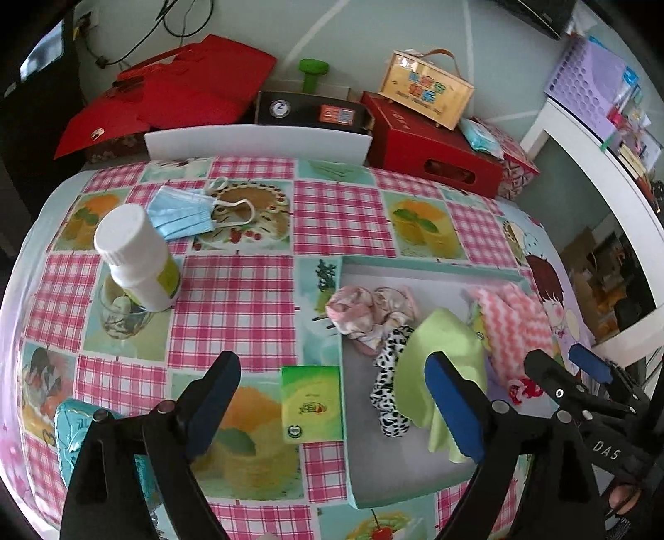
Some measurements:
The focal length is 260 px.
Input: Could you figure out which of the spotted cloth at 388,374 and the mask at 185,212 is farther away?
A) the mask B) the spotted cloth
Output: A
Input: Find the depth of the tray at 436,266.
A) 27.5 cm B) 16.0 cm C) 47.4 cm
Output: A
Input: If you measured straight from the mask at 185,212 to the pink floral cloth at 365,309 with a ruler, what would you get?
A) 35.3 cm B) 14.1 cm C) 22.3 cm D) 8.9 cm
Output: C
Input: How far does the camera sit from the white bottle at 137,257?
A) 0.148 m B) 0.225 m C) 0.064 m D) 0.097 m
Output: A
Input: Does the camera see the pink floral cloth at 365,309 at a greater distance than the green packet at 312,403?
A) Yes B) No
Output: A
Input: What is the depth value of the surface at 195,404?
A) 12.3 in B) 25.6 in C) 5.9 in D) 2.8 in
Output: D
